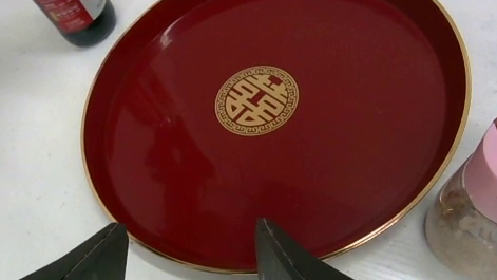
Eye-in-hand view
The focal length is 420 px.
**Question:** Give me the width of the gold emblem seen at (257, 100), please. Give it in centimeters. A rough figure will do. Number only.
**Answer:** 7

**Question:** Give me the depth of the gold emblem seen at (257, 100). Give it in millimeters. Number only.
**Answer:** 344

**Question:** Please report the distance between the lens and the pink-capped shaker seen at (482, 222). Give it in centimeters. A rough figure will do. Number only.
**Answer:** 19

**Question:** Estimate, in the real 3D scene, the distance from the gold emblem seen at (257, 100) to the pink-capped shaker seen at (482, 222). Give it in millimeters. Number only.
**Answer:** 195

